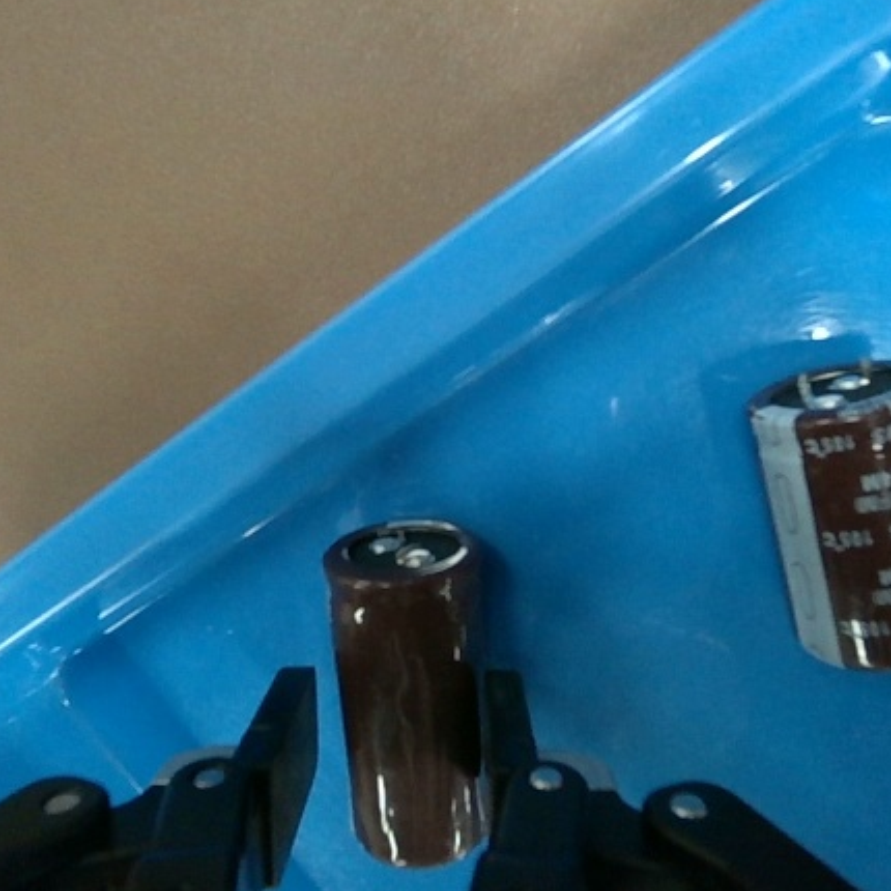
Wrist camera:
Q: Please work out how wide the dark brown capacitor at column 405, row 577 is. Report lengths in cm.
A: approx. 2.5 centimetres
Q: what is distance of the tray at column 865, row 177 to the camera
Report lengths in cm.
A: approx. 13.7 centimetres
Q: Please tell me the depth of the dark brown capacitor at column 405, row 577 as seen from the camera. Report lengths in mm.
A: approx. 137 millimetres
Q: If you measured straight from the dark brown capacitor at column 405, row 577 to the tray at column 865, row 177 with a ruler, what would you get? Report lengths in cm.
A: approx. 10.5 centimetres
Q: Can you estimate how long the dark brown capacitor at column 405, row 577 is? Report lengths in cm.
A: approx. 6.3 centimetres
